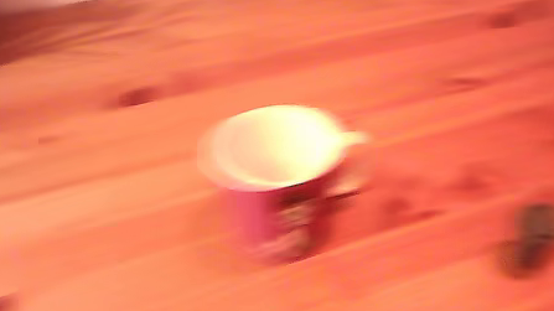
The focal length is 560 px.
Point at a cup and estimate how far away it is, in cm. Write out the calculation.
Position in the image: (274, 157)
Endpoints: (231, 206), (357, 132)
Size in pixels = √((357 - 231)² + (206 - 132)²) = 146 px
Actual size ≈ 10.2 cm
Distance = focal length × actual size / size in pixels = 560 × 10.2 / 146 = 39.1 cm
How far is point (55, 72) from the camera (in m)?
0.552
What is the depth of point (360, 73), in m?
0.567
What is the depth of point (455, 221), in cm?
43.2
